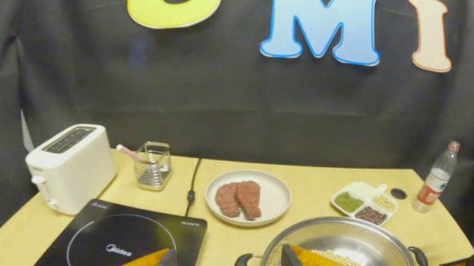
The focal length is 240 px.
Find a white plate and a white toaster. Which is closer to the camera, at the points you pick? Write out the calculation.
White plate: pixel (276, 192), depth: about 62.8 cm
White toaster: pixel (72, 166), depth: about 46.8 cm
Compare the depths: 46.8 < 62.8
Closer to the camera: white toaster
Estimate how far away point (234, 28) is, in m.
0.646
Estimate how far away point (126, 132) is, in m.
0.831
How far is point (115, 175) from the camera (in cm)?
66.7
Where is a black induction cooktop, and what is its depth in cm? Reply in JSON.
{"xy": [115, 232], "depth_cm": 41.6}
